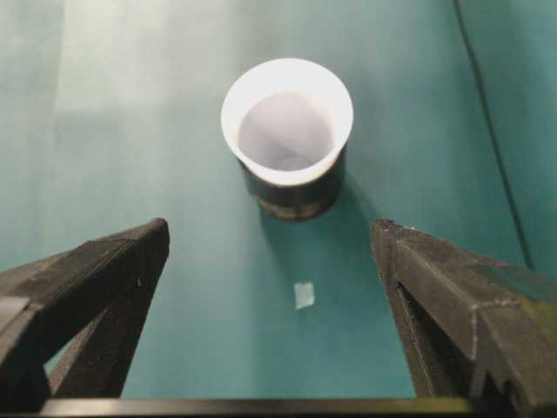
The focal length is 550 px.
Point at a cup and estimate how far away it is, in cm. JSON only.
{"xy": [287, 117], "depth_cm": 37.5}
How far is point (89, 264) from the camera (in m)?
0.081
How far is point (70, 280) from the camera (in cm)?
7.4
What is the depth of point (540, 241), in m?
0.373
